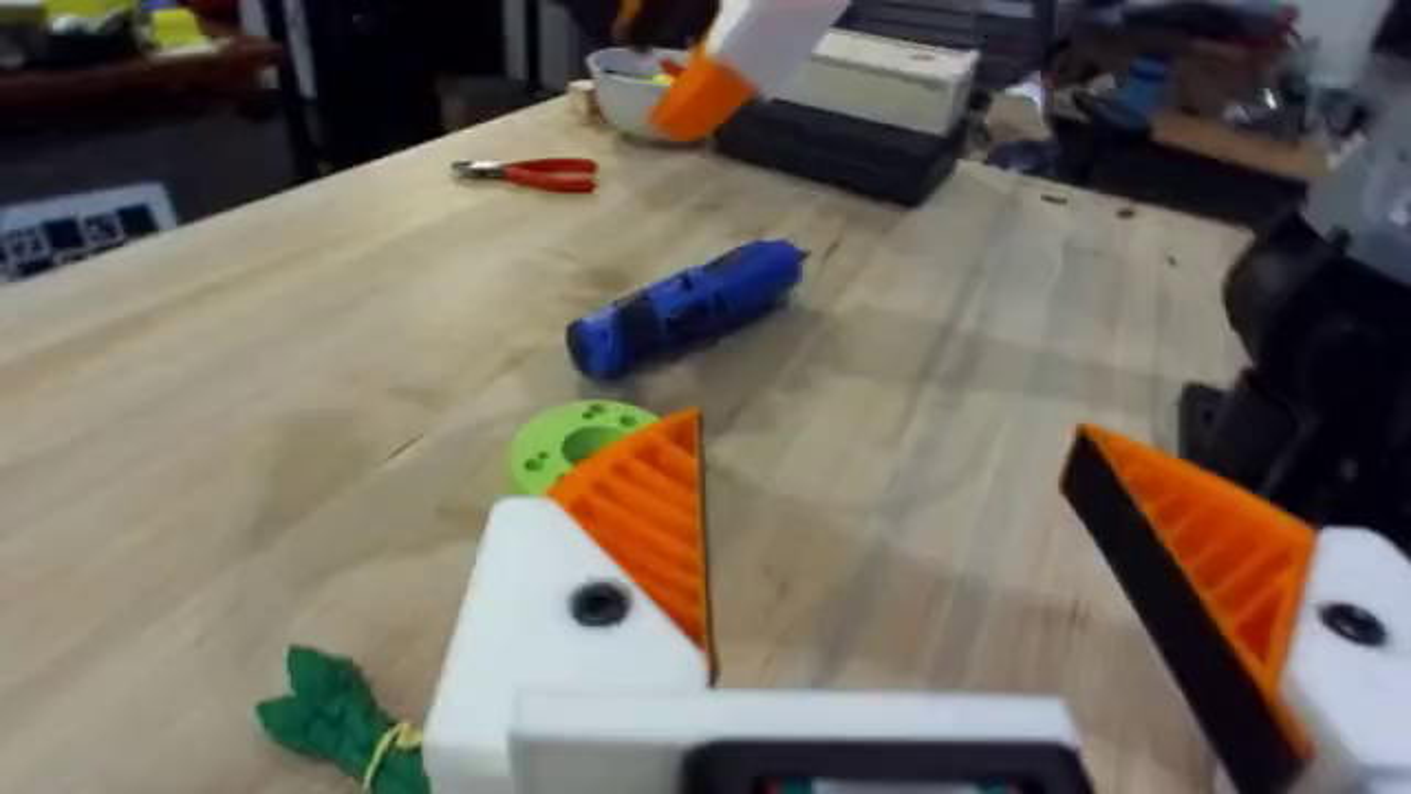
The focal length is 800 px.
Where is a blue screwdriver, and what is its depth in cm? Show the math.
Location: (695, 307)
Endpoints: (674, 272), (704, 343)
Size in the image = √((704 - 674)² + (343 - 272)²) = 77 px
Actual size ≈ 5.1 cm
Depth = focal length × actual size / size in the image = 800 × 5.1 / 77 = 53.0 cm
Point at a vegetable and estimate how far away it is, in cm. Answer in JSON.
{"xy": [331, 717], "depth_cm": 28.3}
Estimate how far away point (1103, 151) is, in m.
1.527
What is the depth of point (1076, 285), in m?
0.675
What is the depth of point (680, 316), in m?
0.510
